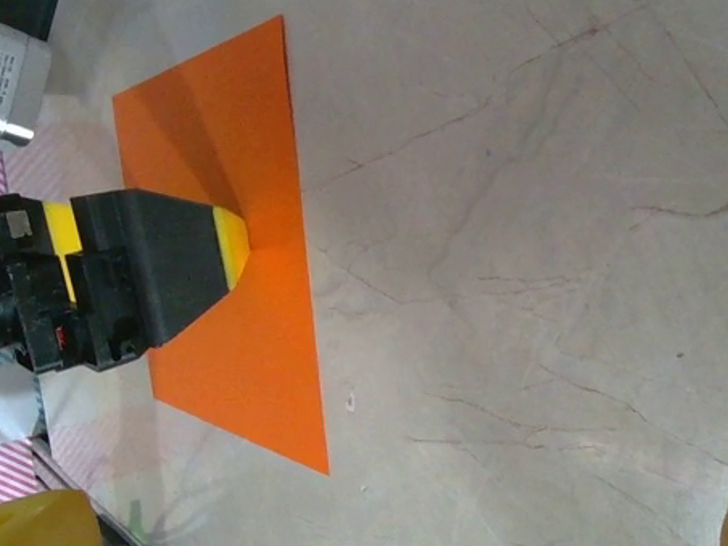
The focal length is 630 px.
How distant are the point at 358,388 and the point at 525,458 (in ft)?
0.257

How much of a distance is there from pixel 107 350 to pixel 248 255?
8.0 cm

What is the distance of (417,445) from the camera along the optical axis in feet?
0.734

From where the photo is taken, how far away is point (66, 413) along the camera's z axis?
1.924 feet

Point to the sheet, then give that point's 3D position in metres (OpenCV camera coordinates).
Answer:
(239, 337), at (-0.061, 0.032, 0.313)

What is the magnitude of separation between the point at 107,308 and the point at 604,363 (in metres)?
0.173

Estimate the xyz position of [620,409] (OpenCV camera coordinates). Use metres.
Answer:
(0.067, 0.036, 0.161)

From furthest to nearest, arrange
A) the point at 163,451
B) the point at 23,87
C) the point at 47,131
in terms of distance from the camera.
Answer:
the point at 47,131
the point at 163,451
the point at 23,87

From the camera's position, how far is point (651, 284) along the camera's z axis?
0.492 feet

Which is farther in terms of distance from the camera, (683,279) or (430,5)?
(430,5)

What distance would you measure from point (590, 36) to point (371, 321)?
0.123 m

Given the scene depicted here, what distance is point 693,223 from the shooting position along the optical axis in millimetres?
140

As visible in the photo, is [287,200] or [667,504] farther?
[287,200]

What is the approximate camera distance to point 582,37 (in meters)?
0.155

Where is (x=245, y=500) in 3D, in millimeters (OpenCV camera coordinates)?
(-62, 120, 335)

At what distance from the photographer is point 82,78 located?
42.4cm

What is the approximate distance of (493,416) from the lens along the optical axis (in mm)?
195

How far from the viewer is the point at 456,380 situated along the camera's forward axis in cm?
20.5
